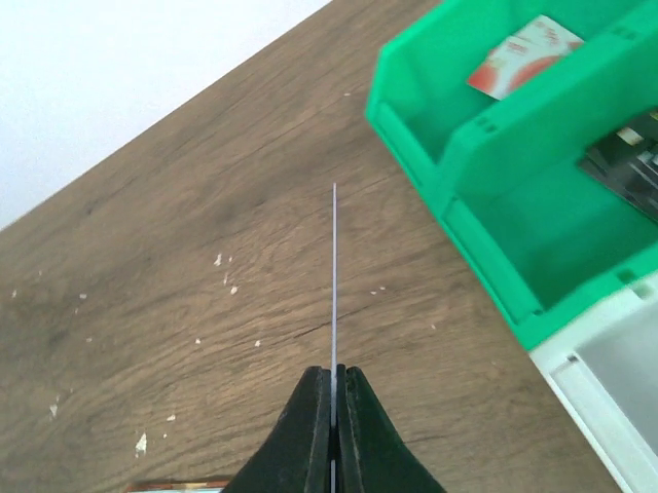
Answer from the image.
Query: Estimate the camera's range to the spot at pixel (408,53).
1) 32.2 centimeters 2) 22.6 centimeters 3) 11.1 centimeters 4) 15.9 centimeters
Result: 1)
Query: Estimate the real-world distance between the spot at pixel (552,261) and the spot at pixel (408,53).
1) 5.4 centimeters 2) 2.9 centimeters 3) 19.4 centimeters 4) 10.3 centimeters
Result: 3)
Query: Is the spot at pixel (633,368) in excess of 10 centimeters from the lens?
1) Yes 2) No
Result: 1)
